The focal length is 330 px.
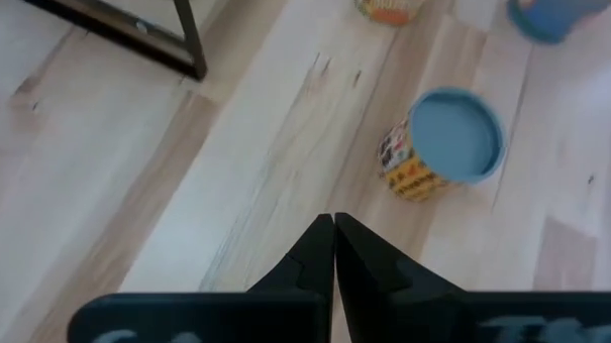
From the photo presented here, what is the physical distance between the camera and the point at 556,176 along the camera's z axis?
27.1cm

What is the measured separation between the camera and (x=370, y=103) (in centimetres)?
26.3

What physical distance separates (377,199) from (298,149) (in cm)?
6.9

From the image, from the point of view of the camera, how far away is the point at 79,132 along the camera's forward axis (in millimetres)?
223

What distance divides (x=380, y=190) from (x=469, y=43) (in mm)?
168

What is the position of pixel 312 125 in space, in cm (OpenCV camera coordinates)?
(0.5, -3.5, 25.0)

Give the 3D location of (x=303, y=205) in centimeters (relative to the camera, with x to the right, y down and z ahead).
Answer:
(-0.2, 2.4, 23.3)

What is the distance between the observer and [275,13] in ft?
0.898

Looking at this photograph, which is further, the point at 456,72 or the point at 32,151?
the point at 456,72

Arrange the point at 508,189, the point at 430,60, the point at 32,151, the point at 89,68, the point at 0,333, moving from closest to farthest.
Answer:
the point at 0,333 → the point at 32,151 → the point at 89,68 → the point at 508,189 → the point at 430,60

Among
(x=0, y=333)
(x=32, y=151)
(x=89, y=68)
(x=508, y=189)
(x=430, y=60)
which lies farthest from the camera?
(x=430, y=60)

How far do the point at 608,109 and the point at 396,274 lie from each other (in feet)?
1.172

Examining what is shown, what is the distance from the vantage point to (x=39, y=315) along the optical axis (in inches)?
7.51

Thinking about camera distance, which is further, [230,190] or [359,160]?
[359,160]

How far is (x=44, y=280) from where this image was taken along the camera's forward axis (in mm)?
196

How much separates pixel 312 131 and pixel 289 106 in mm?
27

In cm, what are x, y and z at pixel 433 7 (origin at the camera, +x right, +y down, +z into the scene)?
(11.9, -15.2, 30.1)

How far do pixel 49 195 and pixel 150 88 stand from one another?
3.84 inches

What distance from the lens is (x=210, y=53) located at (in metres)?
0.254

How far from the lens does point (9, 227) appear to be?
20.1 centimetres

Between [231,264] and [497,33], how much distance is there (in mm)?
310

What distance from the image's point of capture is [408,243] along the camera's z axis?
236mm

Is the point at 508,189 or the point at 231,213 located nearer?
the point at 231,213
